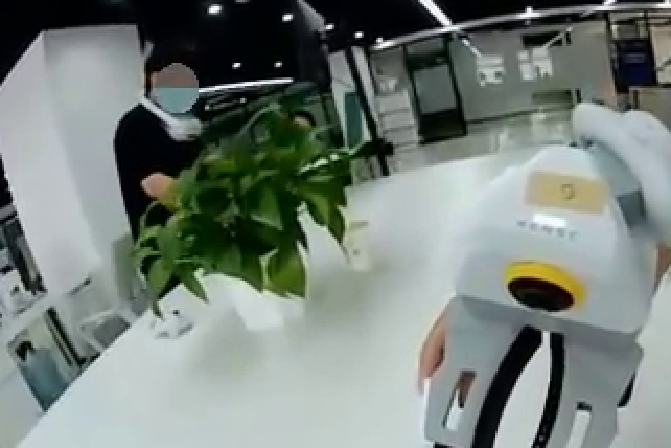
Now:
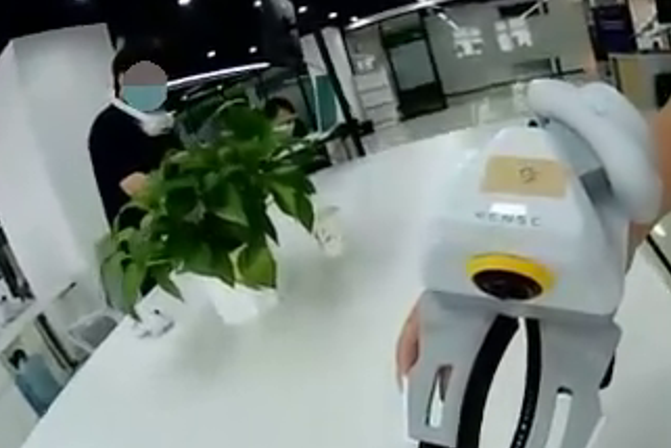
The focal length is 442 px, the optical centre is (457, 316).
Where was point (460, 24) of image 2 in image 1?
[484, 51]
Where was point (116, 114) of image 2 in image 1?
[143, 114]
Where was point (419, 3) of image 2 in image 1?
[444, 27]
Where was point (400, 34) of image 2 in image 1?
[424, 58]
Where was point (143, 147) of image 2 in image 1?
[168, 151]
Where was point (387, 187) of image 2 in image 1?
[415, 205]
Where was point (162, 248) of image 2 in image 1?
[189, 247]
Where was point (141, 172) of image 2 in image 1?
[165, 174]
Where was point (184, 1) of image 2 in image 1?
[215, 10]
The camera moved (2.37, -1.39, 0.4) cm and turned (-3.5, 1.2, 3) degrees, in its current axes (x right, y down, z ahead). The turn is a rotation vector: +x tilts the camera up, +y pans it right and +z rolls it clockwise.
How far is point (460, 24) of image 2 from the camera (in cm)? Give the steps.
Same point in image 1: (484, 51)
Lens distortion: too large to triangulate
Depth: about 516.8 cm
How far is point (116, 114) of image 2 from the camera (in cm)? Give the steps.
Same point in image 1: (143, 114)
Lens distortion: too large to triangulate
Depth: about 105.3 cm
